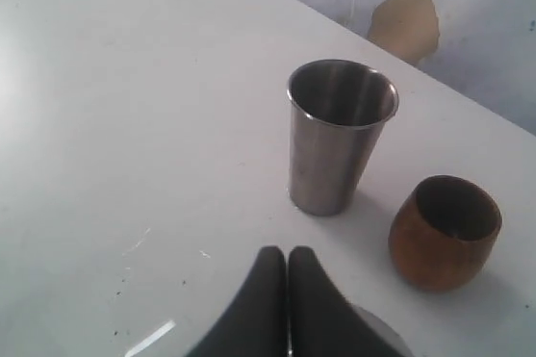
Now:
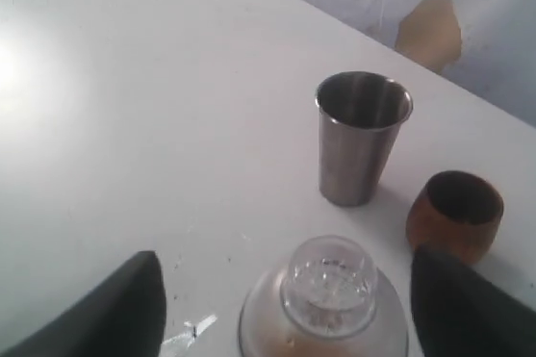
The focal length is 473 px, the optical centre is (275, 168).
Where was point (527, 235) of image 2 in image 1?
[519, 247]
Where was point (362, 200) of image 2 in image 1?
[337, 209]
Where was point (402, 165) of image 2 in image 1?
[380, 168]
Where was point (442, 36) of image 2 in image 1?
[419, 26]
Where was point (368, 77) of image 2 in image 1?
[348, 66]
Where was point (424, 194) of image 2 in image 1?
[412, 203]
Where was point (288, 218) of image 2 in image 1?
[253, 231]
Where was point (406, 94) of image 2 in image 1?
[391, 88]
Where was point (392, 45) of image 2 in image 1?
[365, 35]
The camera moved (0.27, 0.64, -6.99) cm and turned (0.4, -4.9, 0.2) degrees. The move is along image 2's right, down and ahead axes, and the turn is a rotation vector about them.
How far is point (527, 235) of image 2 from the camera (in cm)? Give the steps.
Same point in image 1: (519, 247)
Lens distortion: small
Without the rotation = (519, 247) rotated by (-0.4, 4.9, -0.2) degrees = (573, 253)
Parallax in x = 573 − 527 = 46 px
Pixels from centre = 573 − 275 = 298 px
Depth = (focal length × move right − pixels from centre × move ahead) ÷ parallax = (473 × 0.27 − 298 × (-6.99)) ÷ 46 = (127.71 − (-2083.02)) ÷ 46 = 2210.73 ÷ 46 = 48.1 cm
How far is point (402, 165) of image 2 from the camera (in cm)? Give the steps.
Same point in image 1: (380, 168)
Lens distortion: small
Without the rotation = (380, 168) rotated by (-0.4, 4.9, -0.2) degrees = (423, 171)
Parallax in x = 423 − 402 = 21 px
Pixels from centre = 423 − 275 = 148 px
Depth = (focal length × move right − pixels from centre × move ahead) ÷ parallax = (473 × 0.27 − 148 × (-6.99)) ÷ 21 = (127.71 − (-1034.52)) ÷ 21 = 1162.23 ÷ 21 = 55.3 cm
